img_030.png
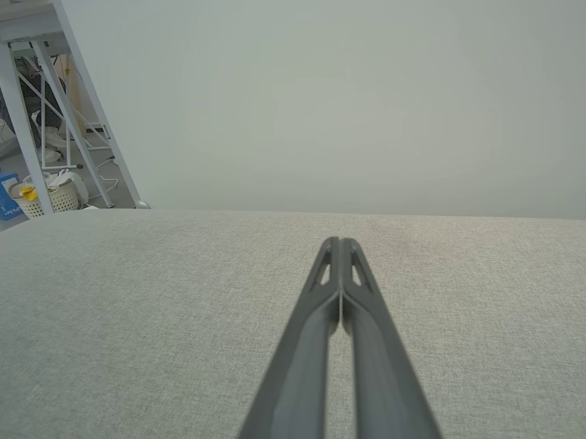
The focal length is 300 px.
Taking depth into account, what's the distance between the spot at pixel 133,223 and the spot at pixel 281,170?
29.0 cm

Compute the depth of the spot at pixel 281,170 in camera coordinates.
63.3 cm

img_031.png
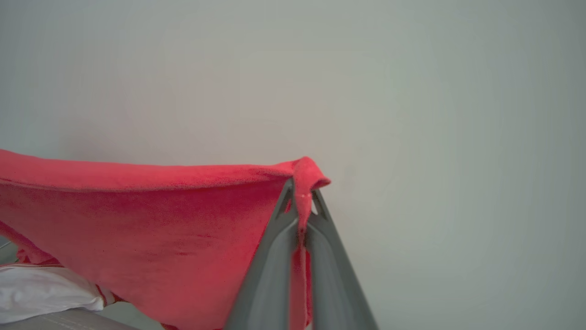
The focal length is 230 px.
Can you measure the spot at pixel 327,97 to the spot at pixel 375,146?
9.7 cm

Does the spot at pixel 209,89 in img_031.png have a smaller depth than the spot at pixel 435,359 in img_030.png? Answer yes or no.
no

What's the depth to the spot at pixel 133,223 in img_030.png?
46.1 cm

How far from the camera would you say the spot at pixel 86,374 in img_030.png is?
24.7 cm

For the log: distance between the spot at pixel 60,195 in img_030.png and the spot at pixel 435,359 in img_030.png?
142.3 cm

